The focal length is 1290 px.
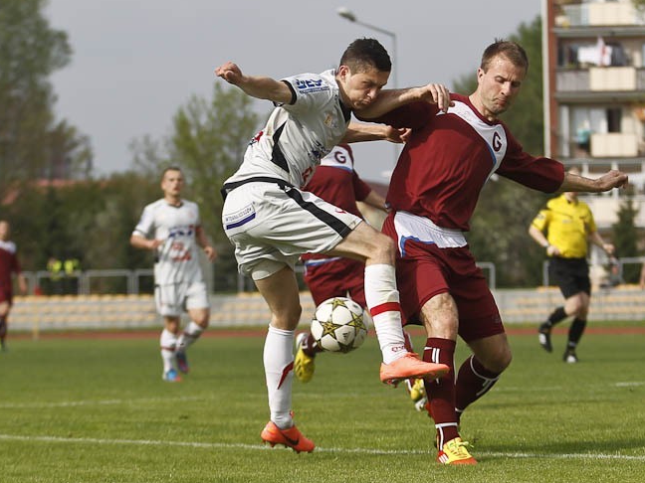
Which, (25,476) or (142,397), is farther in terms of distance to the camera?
(142,397)

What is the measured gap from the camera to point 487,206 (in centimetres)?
6971

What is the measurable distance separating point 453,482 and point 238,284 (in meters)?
34.9

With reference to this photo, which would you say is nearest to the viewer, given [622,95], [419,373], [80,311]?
[419,373]

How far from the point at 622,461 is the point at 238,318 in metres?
31.4

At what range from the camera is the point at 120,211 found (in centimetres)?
6079

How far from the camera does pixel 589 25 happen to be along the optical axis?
59.1 meters

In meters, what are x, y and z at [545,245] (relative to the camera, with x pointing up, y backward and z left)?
(-0.06, -16.23, -2.81)

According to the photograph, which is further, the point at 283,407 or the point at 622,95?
the point at 622,95

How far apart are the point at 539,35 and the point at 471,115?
241ft

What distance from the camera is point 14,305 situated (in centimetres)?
4006

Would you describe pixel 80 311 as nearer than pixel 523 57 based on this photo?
No

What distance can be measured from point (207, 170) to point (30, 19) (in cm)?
1249

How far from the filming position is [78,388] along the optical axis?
13.5 metres

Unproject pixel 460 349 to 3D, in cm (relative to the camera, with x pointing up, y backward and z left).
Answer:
(-170, -2030, -217)

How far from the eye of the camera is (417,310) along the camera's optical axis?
695 cm

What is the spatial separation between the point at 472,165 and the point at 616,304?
27191mm

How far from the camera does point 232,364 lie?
18124 mm

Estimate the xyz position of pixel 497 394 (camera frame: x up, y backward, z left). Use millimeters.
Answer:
(-1336, -11283, -1527)

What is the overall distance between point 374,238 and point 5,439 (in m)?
3.26

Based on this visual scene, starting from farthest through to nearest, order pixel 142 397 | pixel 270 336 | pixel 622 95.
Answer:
pixel 622 95, pixel 142 397, pixel 270 336

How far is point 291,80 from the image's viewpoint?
6707 mm

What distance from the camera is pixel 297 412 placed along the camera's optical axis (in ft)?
32.7
